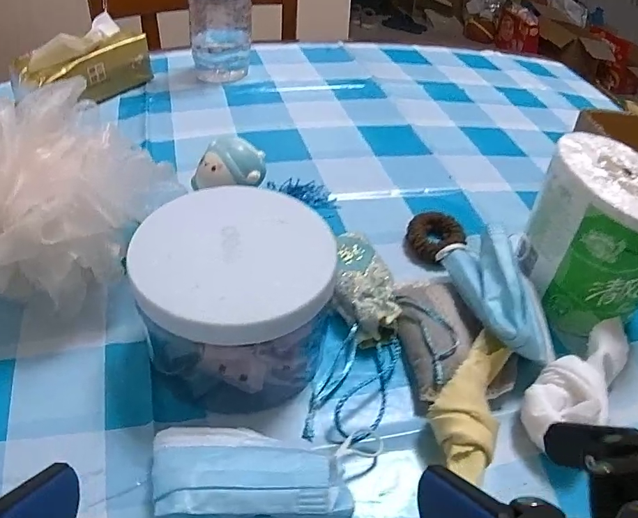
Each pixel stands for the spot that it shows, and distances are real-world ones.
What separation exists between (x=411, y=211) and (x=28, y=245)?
269mm

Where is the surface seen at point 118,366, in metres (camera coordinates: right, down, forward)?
(-0.110, 0.057, 0.265)

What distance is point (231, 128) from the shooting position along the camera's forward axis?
18.35 inches

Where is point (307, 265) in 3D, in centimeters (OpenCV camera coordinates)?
(-0.5, 0.3, 23.5)

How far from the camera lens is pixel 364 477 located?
23.2cm

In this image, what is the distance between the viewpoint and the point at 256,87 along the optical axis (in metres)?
0.541

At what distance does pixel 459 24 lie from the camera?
353.2 centimetres

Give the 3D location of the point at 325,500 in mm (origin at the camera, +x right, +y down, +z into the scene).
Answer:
(4, 93, 187)

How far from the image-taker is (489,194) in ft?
1.391

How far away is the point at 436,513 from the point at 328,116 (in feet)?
1.407

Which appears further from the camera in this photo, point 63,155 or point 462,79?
point 462,79

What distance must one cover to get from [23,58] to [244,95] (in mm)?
242

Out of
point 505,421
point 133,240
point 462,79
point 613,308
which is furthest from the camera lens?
point 462,79

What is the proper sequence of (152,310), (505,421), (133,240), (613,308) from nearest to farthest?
(152,310) < (133,240) < (505,421) < (613,308)

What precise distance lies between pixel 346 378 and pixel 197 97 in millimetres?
362

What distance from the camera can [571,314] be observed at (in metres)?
0.307

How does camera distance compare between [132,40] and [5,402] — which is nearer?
[5,402]

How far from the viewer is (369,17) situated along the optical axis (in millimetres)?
3368

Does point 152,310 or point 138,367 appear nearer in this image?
point 152,310

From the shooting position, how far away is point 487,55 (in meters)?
0.718

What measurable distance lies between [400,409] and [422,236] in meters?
0.130

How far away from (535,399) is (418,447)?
68 mm

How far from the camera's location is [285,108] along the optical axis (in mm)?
506
